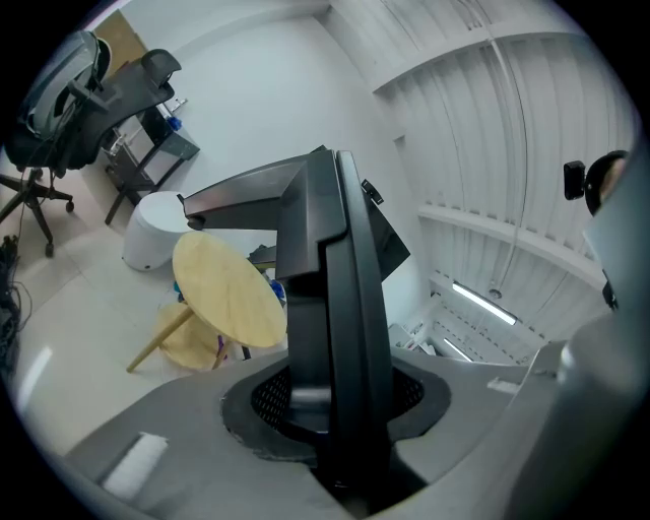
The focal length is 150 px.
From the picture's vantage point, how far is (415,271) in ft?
8.386

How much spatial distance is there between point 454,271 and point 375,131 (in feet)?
8.416

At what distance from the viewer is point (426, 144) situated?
1.312m

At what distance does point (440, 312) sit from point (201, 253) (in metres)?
4.912

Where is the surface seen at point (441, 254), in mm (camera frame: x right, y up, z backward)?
(1996, 116, -2327)

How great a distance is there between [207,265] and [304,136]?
52.84 inches

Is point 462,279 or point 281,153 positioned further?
point 462,279

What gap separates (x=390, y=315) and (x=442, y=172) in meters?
2.552

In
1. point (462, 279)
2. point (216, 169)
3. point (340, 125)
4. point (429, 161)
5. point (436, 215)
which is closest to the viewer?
point (216, 169)

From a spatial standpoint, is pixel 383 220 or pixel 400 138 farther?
pixel 400 138

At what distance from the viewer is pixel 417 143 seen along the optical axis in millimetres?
1382

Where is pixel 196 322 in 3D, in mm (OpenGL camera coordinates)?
(-701, -330, -642)

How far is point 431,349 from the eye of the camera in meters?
4.018

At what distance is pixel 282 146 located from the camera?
1123 mm

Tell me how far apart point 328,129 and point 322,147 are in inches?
14.56

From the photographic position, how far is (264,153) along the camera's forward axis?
109.5cm

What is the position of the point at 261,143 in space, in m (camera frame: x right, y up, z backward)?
(-0.554, 0.990, -1.048)

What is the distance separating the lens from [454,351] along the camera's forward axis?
3.189 metres

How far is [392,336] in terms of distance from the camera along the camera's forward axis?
2776 millimetres

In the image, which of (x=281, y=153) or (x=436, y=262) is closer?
(x=281, y=153)

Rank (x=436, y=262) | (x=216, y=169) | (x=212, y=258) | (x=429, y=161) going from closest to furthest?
(x=212, y=258) < (x=216, y=169) < (x=429, y=161) < (x=436, y=262)

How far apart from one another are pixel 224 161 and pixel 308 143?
739 millimetres

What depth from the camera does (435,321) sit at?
3.938 meters
